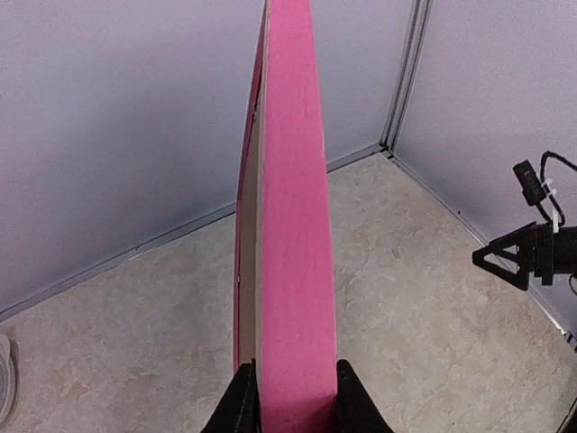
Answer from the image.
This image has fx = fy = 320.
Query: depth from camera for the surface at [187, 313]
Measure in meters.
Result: 0.472 m.
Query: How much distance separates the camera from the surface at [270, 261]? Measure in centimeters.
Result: 8.2 cm.
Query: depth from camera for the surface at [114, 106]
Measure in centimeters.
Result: 36.9 cm.
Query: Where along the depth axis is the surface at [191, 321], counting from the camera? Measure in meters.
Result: 0.463 m.
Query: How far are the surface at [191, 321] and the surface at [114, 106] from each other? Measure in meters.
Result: 0.336 m.
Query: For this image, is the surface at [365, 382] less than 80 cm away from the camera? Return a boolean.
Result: True
